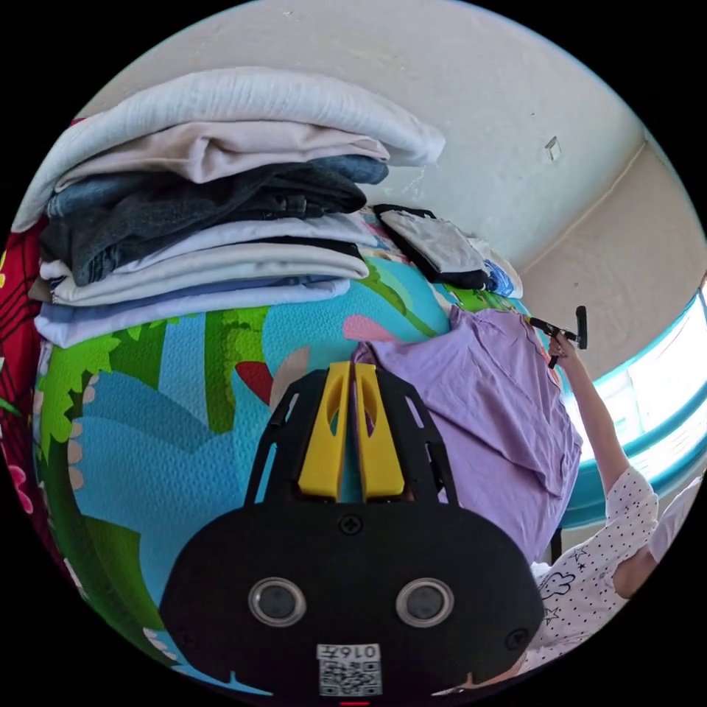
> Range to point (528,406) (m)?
0.346 meters.
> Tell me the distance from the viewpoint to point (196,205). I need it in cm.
8.9 centimeters.
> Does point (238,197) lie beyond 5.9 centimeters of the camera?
Yes.
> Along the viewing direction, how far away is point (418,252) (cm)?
42.5 centimeters.
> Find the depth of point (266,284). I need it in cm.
20.1 centimeters.
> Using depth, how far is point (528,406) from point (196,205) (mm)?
578 millimeters.
